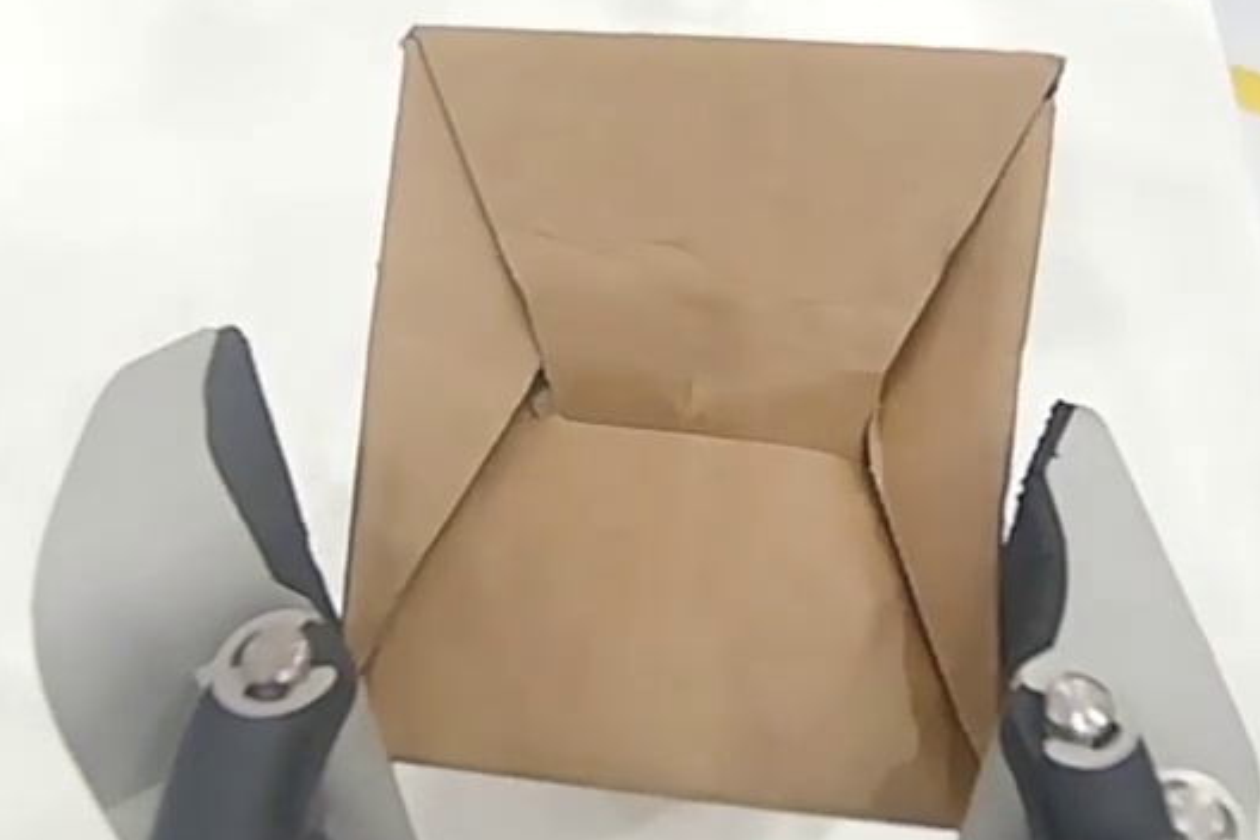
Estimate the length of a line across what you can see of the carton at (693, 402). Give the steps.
Actual size ≈ 8.2 cm
Opposite edges: (653, 795), (732, 38)
Size in pixels = √((732 - 653)² + (795 - 38)²) = 761 px
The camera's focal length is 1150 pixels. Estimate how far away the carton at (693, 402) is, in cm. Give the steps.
Depth = focal length × actual size / size in pixels = 1150 × 8.2 / 761 = 12.4 cm
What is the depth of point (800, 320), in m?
0.123
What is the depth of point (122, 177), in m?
0.317
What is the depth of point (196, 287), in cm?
30.5
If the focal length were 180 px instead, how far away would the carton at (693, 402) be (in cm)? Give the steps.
Depth = focal length × actual size / size in pixels = 180 × 8.2 / 761 = 1.9 cm
